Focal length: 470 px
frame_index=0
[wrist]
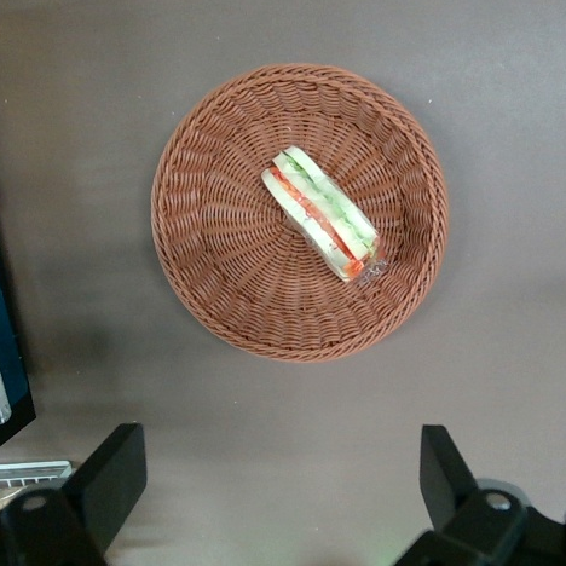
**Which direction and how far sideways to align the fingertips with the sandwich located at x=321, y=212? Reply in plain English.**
Close to 13 mm to the right.

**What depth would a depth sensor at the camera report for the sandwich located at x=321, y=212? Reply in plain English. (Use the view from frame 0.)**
It's roughly 418 mm from the lens.

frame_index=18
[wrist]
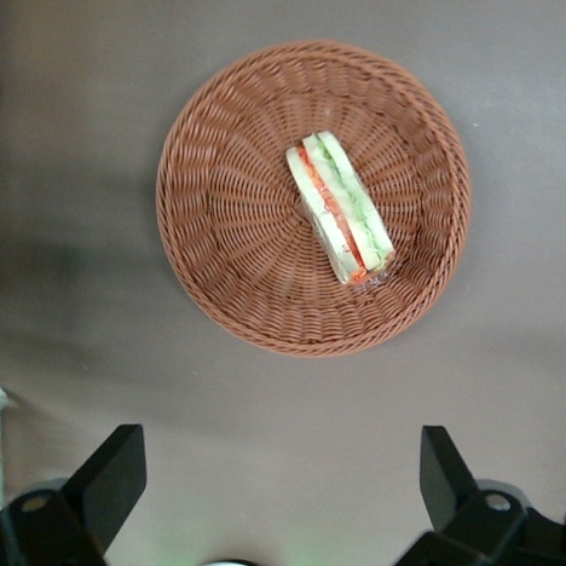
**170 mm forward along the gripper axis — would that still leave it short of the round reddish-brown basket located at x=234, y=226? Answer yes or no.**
yes

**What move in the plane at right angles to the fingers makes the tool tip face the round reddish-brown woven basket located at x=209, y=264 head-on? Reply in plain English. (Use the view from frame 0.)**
Just 109 mm to the left and 13 mm up.

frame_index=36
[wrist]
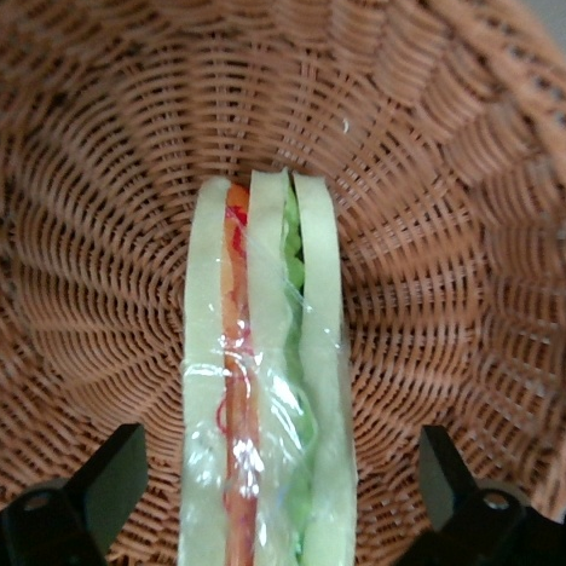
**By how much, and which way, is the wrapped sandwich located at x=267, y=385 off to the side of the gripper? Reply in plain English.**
Just about 3 mm to the left.

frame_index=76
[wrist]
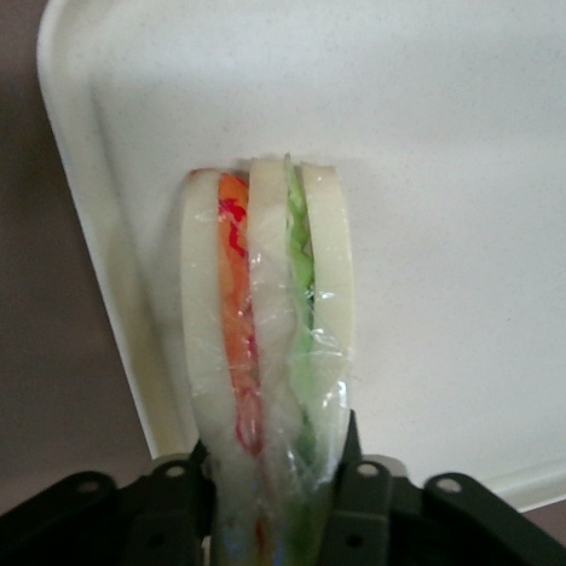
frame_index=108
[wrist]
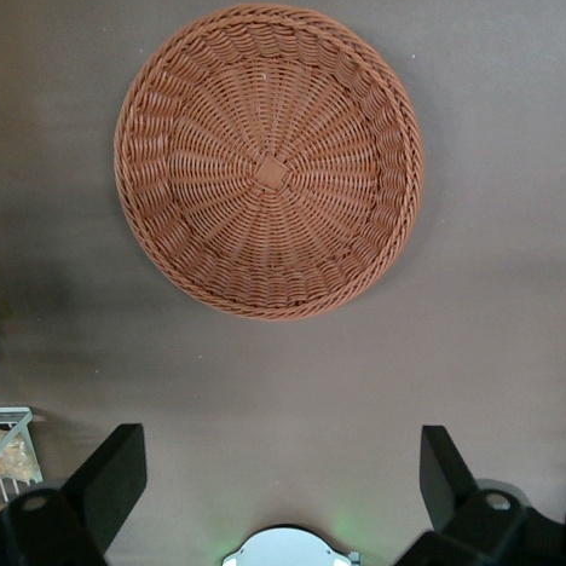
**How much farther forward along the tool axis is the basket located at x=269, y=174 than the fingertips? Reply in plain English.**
341 mm from the fingertips.

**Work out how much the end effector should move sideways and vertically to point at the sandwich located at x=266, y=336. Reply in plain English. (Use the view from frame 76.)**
2 mm to the left and 45 mm up, then it's aligned.

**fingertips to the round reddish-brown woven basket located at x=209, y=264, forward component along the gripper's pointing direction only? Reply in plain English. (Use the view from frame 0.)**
It's 361 mm.

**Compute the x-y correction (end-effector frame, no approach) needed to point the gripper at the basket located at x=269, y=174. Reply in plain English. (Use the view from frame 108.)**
The move is 40 mm to the left and 108 mm up.

